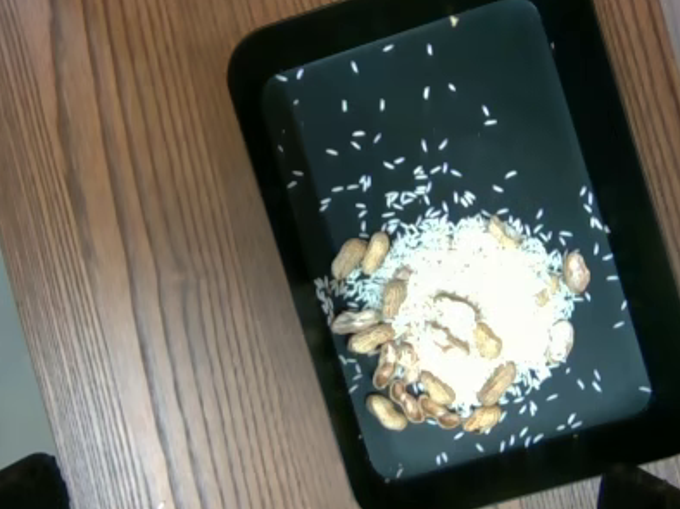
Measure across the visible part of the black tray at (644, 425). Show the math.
Real size ≈ 19.2 cm
Edge pixels: (294, 291), (644, 187)
Size in pixels = √((644 - 294)² + (291 - 187)²) = 365 px
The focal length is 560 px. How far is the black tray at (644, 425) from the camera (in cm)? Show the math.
Distance = focal length × real size / size in pixels = 560 × 19.2 / 365 = 29.5 cm
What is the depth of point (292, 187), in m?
0.327
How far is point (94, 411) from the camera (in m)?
0.342
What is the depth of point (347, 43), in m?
0.317
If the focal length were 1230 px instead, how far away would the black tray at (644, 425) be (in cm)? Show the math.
Distance = focal length × real size / size in pixels = 1230 × 19.2 / 365 = 64.7 cm
